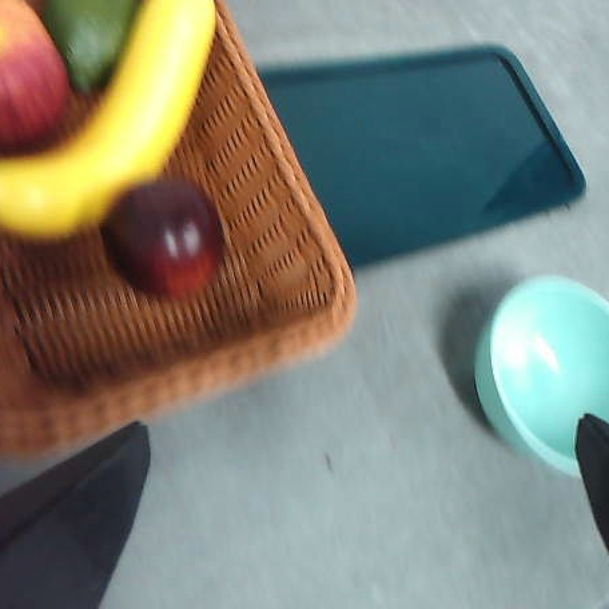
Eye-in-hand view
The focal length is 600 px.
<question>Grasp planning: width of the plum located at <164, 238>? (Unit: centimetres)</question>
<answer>approximately 5.8 centimetres</answer>
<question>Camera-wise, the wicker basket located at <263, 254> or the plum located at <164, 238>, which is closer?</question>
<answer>the plum</answer>
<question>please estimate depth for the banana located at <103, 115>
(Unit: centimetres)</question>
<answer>approximately 33.4 centimetres</answer>
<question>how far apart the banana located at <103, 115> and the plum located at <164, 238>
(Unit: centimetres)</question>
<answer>approximately 9.0 centimetres</answer>
